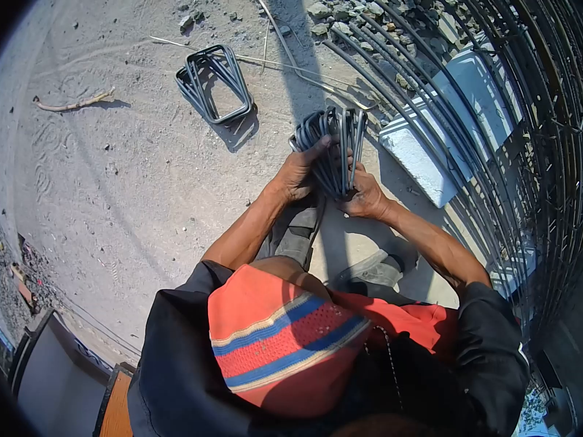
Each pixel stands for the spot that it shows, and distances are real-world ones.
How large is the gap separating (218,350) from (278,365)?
0.042 m

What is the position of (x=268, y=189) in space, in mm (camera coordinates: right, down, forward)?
(-36, -44, 346)

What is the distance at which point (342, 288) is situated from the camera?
22.72 inches

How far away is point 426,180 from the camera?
0.369m

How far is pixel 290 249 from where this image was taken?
434mm

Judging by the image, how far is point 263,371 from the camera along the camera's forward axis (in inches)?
3.84

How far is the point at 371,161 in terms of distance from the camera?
0.429 metres

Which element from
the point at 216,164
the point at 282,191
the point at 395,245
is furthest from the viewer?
the point at 395,245

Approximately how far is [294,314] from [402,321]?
29.2 cm

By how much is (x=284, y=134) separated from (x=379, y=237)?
32.7 centimetres

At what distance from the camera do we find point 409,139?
1.071 feet

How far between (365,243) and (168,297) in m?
0.461

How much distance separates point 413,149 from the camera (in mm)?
336

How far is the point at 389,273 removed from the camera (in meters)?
0.482

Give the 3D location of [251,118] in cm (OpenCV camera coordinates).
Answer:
(-7.7, -18.6, 38.9)

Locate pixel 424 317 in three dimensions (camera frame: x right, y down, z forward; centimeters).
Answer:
(22.3, 17.2, 30.9)

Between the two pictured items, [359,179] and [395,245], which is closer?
[359,179]

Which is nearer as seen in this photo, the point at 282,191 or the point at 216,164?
the point at 282,191

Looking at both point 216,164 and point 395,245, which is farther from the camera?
point 395,245

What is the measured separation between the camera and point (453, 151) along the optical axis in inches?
12.85

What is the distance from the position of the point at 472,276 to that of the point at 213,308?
0.356m

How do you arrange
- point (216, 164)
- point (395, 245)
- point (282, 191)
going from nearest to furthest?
point (282, 191)
point (216, 164)
point (395, 245)

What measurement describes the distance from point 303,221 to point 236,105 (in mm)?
256
